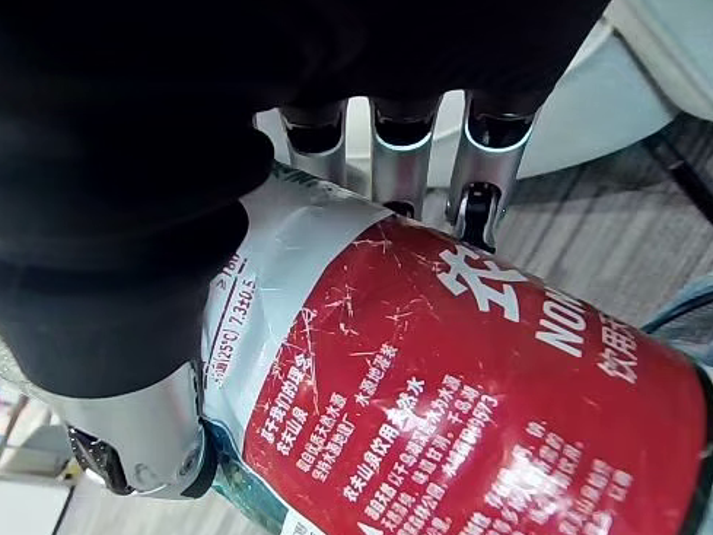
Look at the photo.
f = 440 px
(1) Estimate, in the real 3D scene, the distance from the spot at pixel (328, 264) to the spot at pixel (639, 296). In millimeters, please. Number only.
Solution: 636
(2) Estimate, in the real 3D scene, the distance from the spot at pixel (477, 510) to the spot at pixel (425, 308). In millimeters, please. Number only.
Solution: 34
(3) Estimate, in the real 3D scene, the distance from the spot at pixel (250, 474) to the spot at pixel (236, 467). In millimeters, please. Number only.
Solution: 3
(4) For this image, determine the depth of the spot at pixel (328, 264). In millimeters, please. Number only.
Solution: 83
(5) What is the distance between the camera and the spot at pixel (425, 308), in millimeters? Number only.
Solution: 80
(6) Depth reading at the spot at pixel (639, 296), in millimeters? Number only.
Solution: 600
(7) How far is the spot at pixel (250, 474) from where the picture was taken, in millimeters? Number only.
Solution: 80
